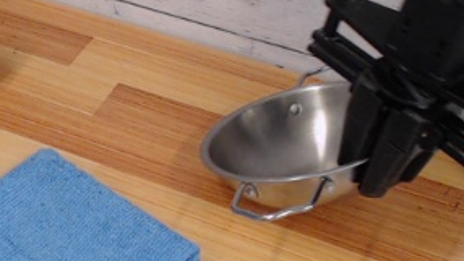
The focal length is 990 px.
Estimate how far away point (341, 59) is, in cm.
41.3
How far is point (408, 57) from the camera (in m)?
0.377
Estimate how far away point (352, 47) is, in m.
0.413
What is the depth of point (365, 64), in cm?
40.6
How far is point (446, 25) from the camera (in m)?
0.358
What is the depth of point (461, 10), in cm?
35.0
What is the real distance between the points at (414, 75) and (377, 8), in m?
0.042
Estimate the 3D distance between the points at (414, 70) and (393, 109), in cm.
2.7
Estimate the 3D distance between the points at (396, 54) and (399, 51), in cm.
0.2
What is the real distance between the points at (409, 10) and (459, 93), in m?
0.036
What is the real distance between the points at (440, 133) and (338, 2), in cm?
6.7
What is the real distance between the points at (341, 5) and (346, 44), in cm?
2.0
